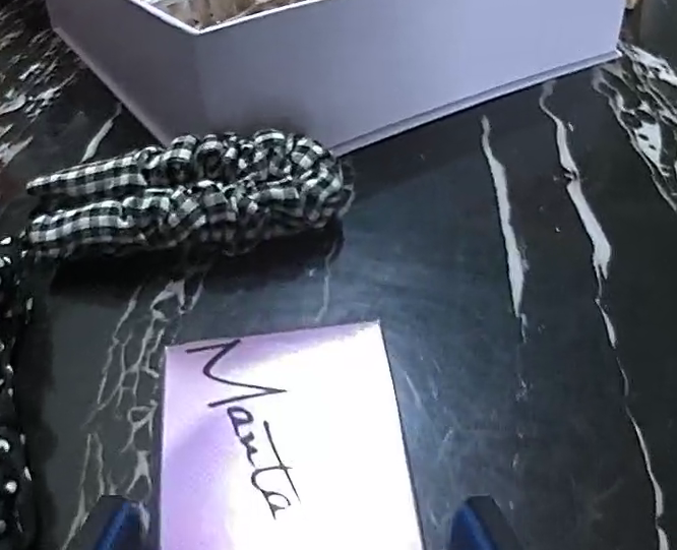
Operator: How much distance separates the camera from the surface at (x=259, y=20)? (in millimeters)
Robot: 165 mm
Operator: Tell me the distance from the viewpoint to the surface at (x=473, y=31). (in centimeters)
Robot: 21.5 cm
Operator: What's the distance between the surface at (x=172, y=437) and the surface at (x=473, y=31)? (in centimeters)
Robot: 17.6 cm
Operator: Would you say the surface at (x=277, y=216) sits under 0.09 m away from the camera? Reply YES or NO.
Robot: NO
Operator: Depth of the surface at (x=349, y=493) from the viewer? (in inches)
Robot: 4.3 in
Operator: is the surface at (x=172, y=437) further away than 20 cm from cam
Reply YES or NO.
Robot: NO
